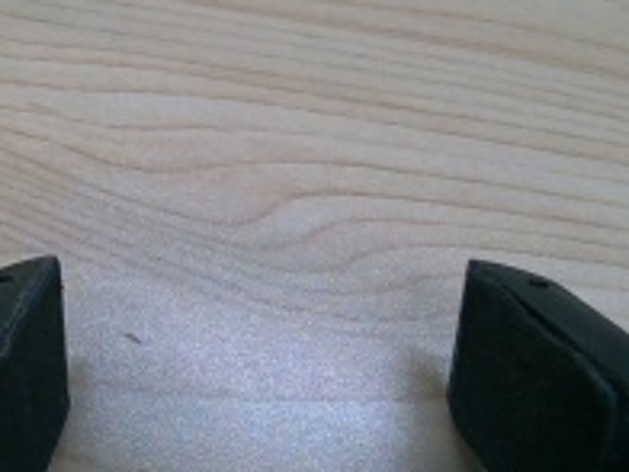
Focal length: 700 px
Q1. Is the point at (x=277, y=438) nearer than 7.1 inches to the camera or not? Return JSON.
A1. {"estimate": true}

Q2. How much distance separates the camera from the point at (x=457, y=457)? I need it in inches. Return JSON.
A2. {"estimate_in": 4.2}

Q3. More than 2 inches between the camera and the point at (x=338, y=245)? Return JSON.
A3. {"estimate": true}

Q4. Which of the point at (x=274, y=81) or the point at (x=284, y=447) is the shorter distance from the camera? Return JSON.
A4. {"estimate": "point at (x=284, y=447)"}

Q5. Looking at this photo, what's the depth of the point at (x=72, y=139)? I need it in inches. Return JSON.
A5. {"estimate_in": 5.0}

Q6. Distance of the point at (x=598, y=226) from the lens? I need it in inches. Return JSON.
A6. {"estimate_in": 5.3}

